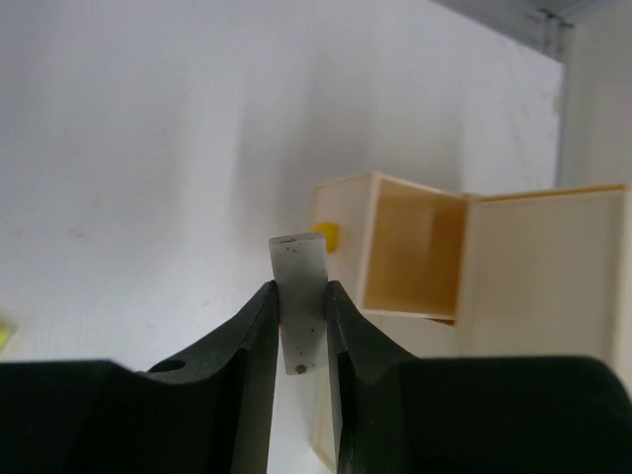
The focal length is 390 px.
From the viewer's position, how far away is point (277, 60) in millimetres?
337

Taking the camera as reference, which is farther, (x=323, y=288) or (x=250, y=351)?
(x=323, y=288)

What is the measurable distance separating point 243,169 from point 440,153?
22.0 cm

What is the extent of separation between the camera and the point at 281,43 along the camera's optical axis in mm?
339

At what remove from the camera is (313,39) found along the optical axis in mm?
352

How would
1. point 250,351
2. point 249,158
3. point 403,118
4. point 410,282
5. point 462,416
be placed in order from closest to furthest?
point 462,416
point 250,351
point 410,282
point 249,158
point 403,118

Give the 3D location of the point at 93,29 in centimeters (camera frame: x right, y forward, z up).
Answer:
(-16.1, 27.6, 15.1)

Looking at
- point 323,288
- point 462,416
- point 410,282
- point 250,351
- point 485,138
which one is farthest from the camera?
point 485,138

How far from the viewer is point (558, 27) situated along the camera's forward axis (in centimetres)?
52.8

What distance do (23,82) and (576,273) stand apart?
13.54 inches

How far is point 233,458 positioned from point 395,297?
5.91 inches

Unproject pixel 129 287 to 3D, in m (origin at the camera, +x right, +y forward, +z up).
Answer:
(-0.141, 0.290, -0.036)

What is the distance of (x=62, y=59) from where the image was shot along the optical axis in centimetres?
26.8

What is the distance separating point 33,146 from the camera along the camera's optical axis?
0.262 m

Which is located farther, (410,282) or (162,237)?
(162,237)

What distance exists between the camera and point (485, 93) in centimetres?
45.1

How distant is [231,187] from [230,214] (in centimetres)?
2.3

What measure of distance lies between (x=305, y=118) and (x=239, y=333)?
28.8cm

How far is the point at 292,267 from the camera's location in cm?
14.2

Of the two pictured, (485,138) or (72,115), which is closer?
(72,115)

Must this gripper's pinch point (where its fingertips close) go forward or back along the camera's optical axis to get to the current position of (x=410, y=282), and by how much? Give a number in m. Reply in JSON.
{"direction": "forward", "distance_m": 0.067}

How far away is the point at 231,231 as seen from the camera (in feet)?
1.061

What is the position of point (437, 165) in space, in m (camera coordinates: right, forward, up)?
(0.129, 0.421, 0.080)

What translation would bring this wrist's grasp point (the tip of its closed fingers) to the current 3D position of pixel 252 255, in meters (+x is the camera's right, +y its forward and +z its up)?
(-0.050, 0.183, 0.006)

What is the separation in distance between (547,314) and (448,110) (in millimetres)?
308

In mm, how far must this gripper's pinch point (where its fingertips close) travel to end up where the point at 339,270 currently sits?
72

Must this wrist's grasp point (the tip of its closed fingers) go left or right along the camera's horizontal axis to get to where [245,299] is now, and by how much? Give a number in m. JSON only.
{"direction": "left", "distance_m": 0.056}
